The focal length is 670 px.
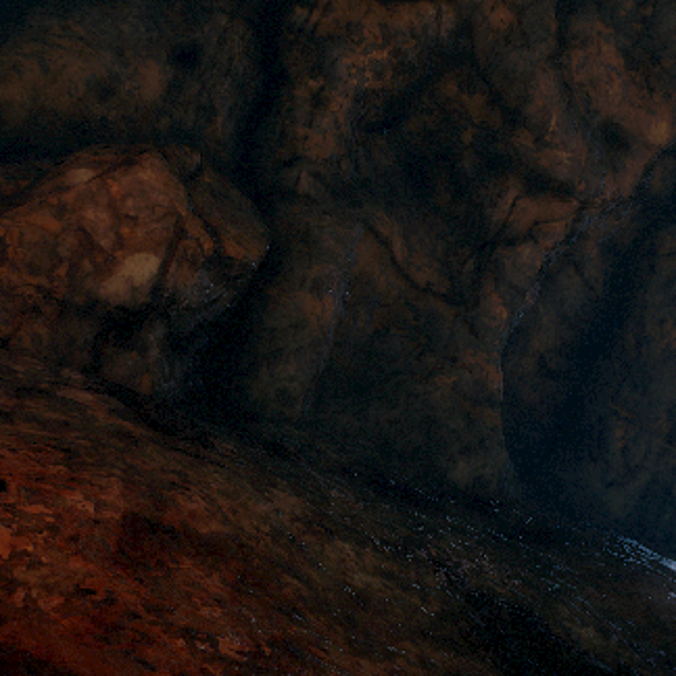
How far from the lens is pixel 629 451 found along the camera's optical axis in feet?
22.2

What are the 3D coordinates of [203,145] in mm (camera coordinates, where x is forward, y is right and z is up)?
(5161, -1002, 1478)

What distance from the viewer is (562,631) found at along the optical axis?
2995 millimetres

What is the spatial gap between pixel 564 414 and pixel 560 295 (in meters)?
1.36

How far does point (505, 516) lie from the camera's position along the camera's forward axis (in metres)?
5.09

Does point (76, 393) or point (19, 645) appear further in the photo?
point (76, 393)

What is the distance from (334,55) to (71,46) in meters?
1.90

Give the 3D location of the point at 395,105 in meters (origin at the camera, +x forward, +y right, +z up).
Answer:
(5.76, 0.52, 2.04)

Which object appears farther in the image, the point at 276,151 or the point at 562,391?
the point at 562,391

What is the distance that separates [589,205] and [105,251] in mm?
4308

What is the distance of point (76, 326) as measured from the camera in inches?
137

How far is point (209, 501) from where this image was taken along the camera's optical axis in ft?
8.34

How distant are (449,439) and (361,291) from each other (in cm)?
142

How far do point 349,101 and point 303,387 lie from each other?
240 cm

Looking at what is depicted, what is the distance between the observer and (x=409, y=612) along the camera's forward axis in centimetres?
260

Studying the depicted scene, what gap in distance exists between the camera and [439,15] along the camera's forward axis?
499 cm

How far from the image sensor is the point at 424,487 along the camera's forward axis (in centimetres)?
473

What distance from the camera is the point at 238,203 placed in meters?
4.66

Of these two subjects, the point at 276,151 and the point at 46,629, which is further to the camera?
the point at 276,151

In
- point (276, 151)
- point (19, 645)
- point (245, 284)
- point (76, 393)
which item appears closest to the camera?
point (19, 645)

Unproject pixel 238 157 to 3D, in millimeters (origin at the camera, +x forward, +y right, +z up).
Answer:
(5357, -764, 1441)

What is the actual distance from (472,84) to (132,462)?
4238 mm

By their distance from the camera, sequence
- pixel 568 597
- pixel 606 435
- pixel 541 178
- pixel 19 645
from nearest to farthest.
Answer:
pixel 19 645, pixel 568 597, pixel 541 178, pixel 606 435
